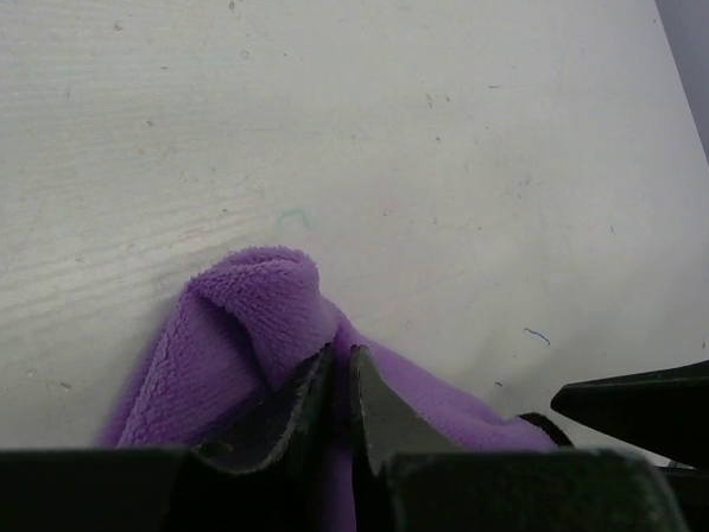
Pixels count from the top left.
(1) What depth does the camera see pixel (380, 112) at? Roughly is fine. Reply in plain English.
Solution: It's roughly 21 cm from the lens.
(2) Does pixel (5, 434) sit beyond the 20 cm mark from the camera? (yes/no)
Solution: No
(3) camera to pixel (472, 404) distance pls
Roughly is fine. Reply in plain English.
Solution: Roughly 18 cm.
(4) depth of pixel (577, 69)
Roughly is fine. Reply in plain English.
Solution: That's 35 cm.
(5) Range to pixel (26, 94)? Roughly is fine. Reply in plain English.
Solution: I'd say 13 cm.
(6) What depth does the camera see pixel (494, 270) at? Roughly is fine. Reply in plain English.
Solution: I'd say 23 cm.
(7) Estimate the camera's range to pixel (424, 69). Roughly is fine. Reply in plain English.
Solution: Around 23 cm.
